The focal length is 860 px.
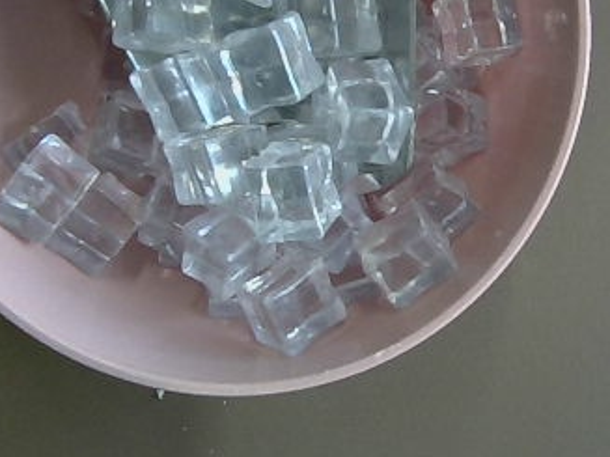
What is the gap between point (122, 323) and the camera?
10.81 inches

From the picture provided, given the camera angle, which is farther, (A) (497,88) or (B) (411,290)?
(A) (497,88)

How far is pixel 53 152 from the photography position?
0.279 meters

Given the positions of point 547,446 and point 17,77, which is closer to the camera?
point 17,77

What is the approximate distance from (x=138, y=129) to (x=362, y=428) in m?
0.148

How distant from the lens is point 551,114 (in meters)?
0.248

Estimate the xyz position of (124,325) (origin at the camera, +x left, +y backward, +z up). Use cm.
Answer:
(5.6, -27.4, -3.0)

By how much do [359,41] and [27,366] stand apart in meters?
0.194

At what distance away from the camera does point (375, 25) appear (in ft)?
0.819

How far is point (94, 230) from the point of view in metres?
0.284

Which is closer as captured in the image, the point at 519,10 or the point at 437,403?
the point at 519,10

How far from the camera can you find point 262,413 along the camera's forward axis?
0.347 metres

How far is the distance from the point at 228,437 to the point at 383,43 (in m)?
0.177

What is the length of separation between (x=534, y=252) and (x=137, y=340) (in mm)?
158

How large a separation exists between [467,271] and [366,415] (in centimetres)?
11.4

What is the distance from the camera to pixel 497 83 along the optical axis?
28.7cm

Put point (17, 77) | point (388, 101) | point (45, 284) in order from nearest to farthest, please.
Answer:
point (388, 101)
point (45, 284)
point (17, 77)

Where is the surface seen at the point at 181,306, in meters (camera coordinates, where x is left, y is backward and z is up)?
(0.041, -0.294, -0.026)

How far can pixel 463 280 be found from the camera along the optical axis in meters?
0.249

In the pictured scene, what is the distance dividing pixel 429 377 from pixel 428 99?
11.7 cm

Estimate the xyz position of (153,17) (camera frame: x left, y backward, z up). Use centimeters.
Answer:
(4.3, -24.9, 6.0)

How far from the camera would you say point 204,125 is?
0.828ft

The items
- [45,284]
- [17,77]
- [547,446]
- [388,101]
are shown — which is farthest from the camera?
[547,446]
